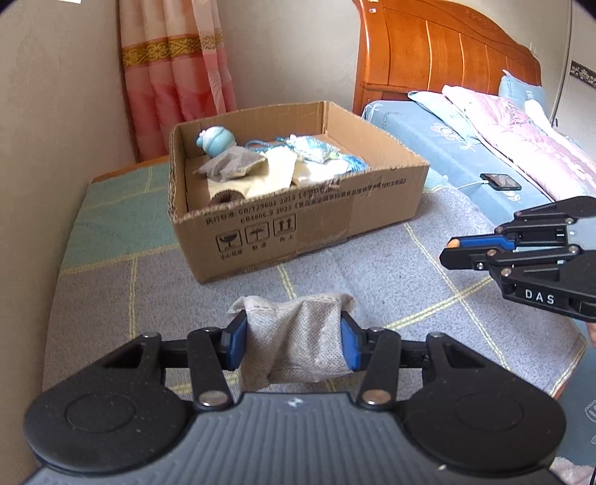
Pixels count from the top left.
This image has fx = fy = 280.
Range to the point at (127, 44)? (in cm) 49.4cm
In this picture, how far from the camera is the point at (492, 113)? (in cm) 80.6cm
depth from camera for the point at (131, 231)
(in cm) 29.3cm
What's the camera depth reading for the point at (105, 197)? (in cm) 34.3cm
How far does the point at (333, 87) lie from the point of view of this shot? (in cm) 117.0cm
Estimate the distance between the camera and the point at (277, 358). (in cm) 12.9cm
